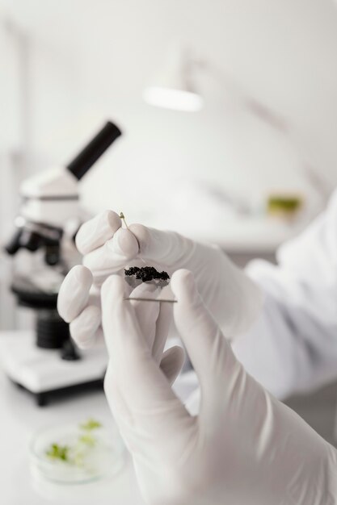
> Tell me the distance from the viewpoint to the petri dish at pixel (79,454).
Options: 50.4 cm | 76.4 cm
76.4 cm
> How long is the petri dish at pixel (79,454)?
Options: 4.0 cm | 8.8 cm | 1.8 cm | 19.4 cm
8.8 cm
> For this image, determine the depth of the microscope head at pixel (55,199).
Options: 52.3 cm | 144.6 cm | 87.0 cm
87.0 cm
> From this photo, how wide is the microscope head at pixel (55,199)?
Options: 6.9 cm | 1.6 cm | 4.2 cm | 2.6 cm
6.9 cm
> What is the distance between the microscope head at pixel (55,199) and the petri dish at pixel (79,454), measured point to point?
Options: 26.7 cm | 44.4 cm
26.7 cm
